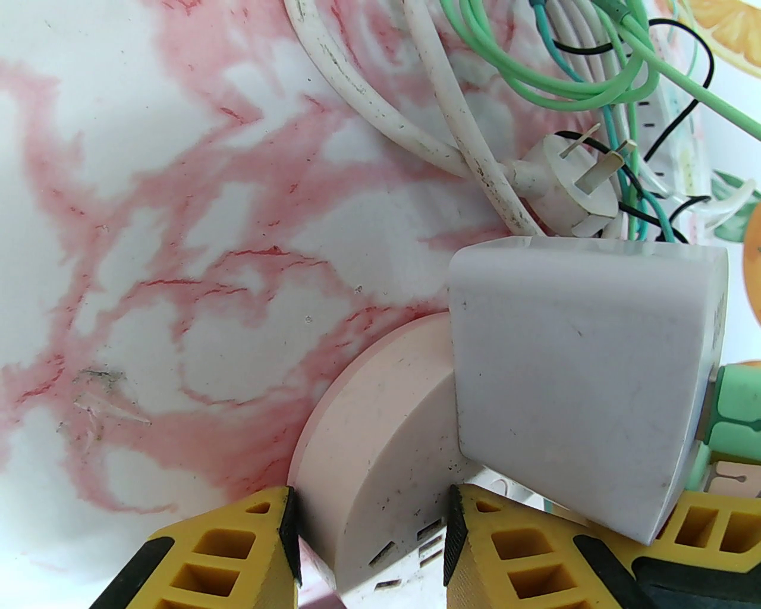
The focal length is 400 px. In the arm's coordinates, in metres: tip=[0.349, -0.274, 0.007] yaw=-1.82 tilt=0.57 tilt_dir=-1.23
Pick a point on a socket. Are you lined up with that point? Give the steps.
Socket: at (380, 428)
Where the gripper would land: (347, 491)
Error right in the image ≈ 0.000 m
Error up in the image ≈ 0.024 m
Image right, in the arm's axes = (cos(yaw), sin(yaw)) = (cos(-1.82), sin(-1.82)) = (-0.247, -0.969)
Image up, in the arm's axes = (-sin(yaw), cos(yaw)) = (0.969, -0.247)
Move = error right * image right + error up * image up = 0.000 * (-0.247, -0.969) + 0.024 * (0.969, -0.247) = (0.023, -0.006) m
Goal = tip + move = (0.349, -0.274) + (0.023, -0.006) = (0.372, -0.280) m
Length of the move = sqrt(0.023^2 + (-0.006)^2) = 0.024 m
Lined up (within 0.02 m)? 0.024 >= 0.02, so no
